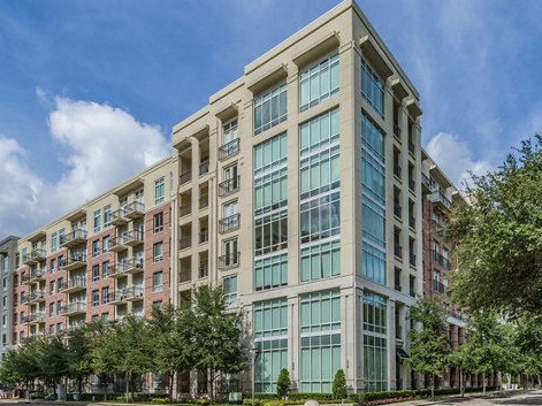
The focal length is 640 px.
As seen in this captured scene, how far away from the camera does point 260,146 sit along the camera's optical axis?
4856 cm

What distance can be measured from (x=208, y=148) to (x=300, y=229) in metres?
15.0

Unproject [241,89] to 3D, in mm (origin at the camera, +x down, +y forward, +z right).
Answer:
(-9177, 51346, -2407)

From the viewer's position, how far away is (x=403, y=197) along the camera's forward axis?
50803 millimetres

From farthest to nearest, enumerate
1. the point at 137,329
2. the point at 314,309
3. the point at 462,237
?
the point at 137,329 > the point at 314,309 > the point at 462,237

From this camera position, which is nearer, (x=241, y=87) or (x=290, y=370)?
(x=290, y=370)

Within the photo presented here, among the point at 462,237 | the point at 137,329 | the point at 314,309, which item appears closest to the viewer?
the point at 462,237

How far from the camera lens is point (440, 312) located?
1863 inches

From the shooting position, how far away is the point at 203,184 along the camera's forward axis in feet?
178

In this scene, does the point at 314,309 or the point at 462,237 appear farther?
the point at 314,309

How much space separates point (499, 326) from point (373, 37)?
1200 inches

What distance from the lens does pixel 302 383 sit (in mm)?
41332

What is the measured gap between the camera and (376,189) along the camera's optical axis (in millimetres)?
45397

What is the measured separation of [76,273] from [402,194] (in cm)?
4251

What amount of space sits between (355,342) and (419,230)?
706 inches

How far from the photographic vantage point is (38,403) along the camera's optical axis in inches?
2317

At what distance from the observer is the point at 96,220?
7223 cm

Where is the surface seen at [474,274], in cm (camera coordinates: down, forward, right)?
(306, 2715, 872)

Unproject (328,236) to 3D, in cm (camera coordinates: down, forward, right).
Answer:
(220, 4200, 380)

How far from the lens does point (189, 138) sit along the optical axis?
56.2 meters

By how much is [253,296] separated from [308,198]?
842 centimetres

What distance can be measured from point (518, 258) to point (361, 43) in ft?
75.4

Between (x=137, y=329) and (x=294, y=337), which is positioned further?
(x=137, y=329)
